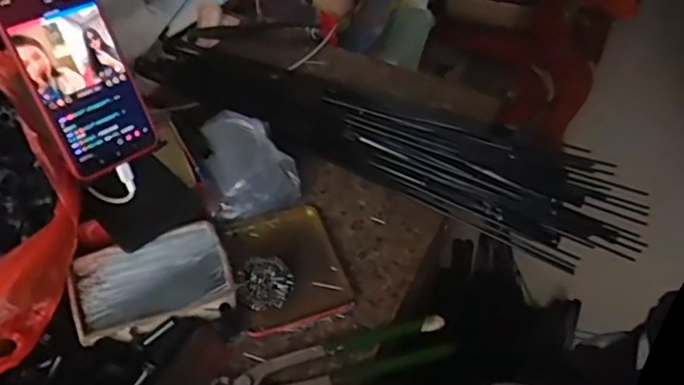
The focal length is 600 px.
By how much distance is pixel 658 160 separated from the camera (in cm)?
139.7

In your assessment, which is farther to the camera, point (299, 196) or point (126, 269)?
point (299, 196)

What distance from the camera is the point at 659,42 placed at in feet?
4.309

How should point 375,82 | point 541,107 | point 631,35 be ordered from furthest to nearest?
1. point 541,107
2. point 631,35
3. point 375,82

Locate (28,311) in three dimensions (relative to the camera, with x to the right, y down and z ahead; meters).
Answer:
(-0.234, 0.088, 0.444)

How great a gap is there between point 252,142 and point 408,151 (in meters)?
0.164

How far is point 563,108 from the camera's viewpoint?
1579mm

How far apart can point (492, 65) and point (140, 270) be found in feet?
4.517

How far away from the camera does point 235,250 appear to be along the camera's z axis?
57.1cm

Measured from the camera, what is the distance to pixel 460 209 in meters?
0.597

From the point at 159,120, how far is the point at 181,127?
0.085 metres

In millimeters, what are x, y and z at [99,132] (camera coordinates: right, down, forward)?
(-197, -48, 483)

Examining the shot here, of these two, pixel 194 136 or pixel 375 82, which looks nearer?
pixel 194 136

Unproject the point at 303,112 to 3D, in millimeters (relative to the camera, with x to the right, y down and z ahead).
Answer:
(-43, -88, 658)

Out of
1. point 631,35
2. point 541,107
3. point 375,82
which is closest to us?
point 375,82

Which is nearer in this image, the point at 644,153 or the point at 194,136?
the point at 194,136

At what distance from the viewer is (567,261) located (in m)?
0.583

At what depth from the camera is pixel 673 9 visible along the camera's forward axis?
1.279m

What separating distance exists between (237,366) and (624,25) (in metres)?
1.207

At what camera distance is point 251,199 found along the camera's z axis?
0.575m

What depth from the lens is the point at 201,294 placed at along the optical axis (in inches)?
20.07

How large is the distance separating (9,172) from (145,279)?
0.455 feet

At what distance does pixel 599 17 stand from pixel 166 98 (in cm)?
117.1
